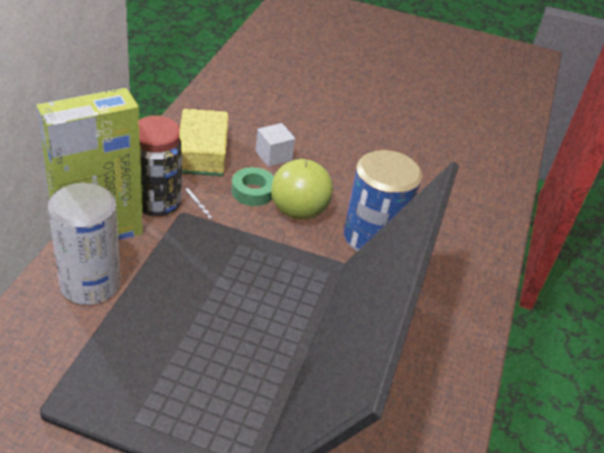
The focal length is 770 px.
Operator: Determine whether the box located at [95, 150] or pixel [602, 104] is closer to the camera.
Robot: The box located at [95, 150].
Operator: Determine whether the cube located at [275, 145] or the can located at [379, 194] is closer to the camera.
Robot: The can.
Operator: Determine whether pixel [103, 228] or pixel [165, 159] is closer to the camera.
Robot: Pixel [103, 228].
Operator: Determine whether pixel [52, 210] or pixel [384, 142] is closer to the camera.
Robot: Pixel [52, 210].
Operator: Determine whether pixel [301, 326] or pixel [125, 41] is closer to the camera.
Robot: Pixel [301, 326].
